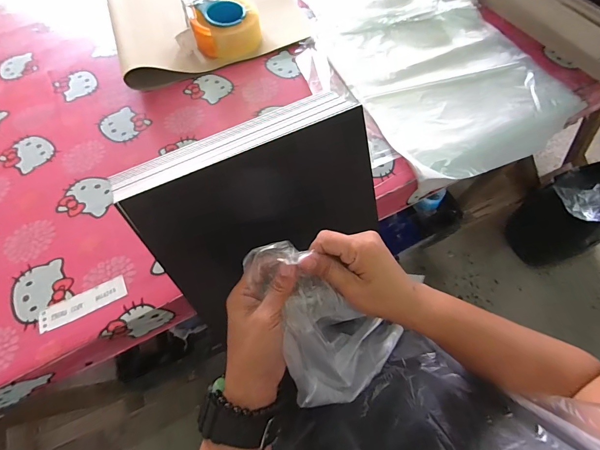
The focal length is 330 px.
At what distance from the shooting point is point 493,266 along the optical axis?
1.26 metres

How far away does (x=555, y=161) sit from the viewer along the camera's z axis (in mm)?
1437

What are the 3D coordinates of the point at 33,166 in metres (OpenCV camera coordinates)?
(-0.436, -0.097, 0.566)

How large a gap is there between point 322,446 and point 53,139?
2.055 feet

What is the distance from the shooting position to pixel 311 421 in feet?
1.28

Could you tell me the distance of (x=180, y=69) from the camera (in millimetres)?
629

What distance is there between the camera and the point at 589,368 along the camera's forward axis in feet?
1.00

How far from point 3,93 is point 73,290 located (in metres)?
0.47

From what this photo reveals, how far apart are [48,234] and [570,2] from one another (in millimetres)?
891

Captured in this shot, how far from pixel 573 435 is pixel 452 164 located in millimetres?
368

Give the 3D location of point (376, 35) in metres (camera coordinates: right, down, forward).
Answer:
(0.156, -0.388, 0.647)

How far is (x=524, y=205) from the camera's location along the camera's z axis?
1206 mm

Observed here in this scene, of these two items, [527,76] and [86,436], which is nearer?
[527,76]

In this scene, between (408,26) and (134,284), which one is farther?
(408,26)

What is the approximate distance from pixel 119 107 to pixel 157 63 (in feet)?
0.35

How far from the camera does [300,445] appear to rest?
359 millimetres

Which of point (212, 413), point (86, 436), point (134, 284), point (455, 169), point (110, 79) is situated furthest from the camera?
point (86, 436)

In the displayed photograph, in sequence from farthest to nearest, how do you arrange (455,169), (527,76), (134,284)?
(527,76) > (455,169) > (134,284)

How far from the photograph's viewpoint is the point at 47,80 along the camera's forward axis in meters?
0.66

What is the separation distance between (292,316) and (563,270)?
1361mm

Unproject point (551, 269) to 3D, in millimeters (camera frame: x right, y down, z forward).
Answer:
(952, 167, 1224)

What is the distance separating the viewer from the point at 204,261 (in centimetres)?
75.1
